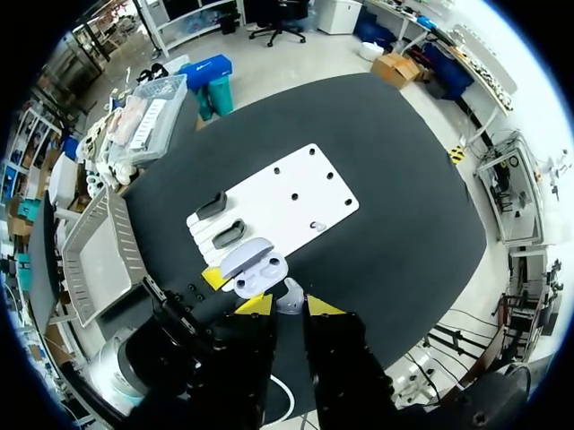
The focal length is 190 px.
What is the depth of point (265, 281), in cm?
14.8
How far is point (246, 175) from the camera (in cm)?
35.1
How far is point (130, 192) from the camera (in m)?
0.340
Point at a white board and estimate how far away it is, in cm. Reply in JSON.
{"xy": [300, 193], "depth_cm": 34.1}
